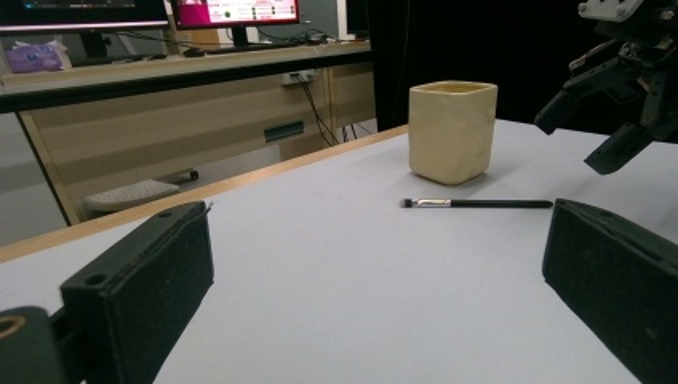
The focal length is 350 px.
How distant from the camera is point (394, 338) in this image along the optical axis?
0.712ft

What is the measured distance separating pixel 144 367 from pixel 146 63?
140.4cm

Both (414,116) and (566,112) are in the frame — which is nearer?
(566,112)

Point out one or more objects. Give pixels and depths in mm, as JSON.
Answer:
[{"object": "brush", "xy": [478, 205], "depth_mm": 365}, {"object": "cup", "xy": [451, 130], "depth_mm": 382}]

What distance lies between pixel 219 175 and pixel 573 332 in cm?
221.8

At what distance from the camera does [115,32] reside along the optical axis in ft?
4.962

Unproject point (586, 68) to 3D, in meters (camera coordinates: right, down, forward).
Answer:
(0.238, -0.120, 0.332)

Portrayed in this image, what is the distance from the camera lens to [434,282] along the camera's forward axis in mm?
262

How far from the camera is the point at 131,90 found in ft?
3.283

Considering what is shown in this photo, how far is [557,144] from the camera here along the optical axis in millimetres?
522

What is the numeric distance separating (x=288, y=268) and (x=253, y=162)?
7.158ft

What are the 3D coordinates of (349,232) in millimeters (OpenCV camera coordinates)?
(9, 39, 336)

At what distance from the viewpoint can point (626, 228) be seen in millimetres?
72

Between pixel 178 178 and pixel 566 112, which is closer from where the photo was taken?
pixel 566 112

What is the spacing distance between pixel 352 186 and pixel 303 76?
1297mm

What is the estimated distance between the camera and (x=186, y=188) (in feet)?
6.788

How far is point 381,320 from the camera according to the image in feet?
0.759

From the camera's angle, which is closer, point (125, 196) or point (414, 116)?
point (414, 116)
